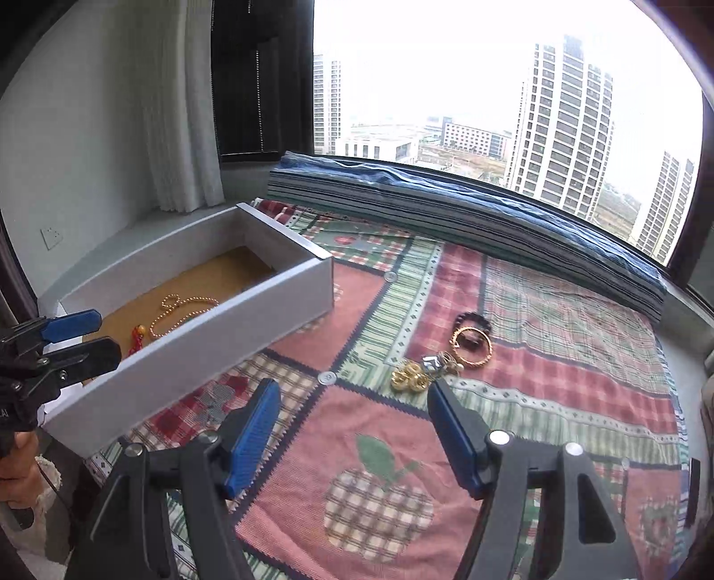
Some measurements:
From the camera's point of view, which is nearer: the surface at 246,432 or the surface at 401,118? Answer in a sentence.
Checking the surface at 246,432 against the surface at 401,118, the one with less depth is the surface at 246,432.
Is the distance from the camera to the surface at 427,141 smaller than the distance from the camera to the surface at 325,146?
yes
How far does the surface at 559,443 lie from the point of view of this shot? Answer in a sentence.
Judging by eye, the surface at 559,443 is 10.0 inches from the camera.
From the camera, how far is the surface at 452,490? Answer in a sentence.
The depth of the surface at 452,490 is 9.2 inches.
distance camera the surface at 144,403
Answer in a sentence.
The image puts the surface at 144,403 at a depth of 10.3 inches.
